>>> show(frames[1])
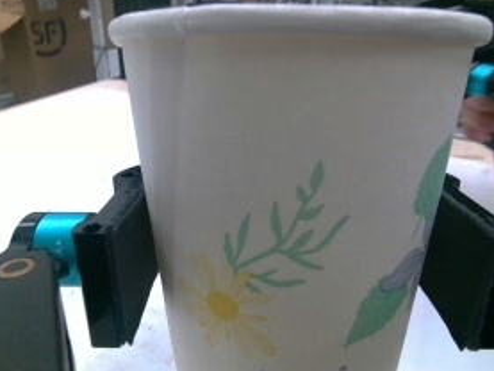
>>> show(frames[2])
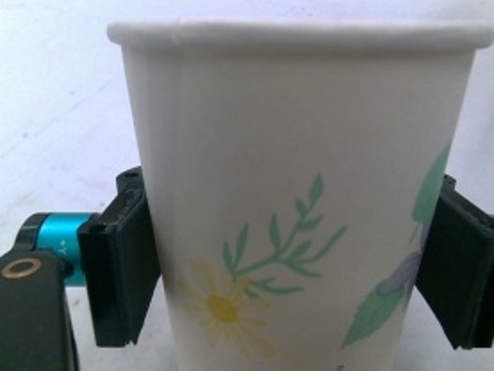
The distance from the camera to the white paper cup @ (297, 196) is 6.1 cm.
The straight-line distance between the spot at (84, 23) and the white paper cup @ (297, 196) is 28.6 cm.
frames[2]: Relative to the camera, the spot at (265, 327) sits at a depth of 7.3 cm.
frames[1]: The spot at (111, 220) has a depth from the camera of 7.5 cm.
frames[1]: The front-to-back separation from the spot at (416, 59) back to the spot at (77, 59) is 240.3 cm.
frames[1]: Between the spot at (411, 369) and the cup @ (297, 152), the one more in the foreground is the cup @ (297, 152).
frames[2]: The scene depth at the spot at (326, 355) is 7.6 cm.
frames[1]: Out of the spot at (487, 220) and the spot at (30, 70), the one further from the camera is the spot at (30, 70).
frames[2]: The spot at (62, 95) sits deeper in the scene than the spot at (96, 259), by 14.8 cm.
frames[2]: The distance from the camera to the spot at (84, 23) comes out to 28.5 cm.
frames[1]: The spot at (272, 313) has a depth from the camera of 7.1 cm.
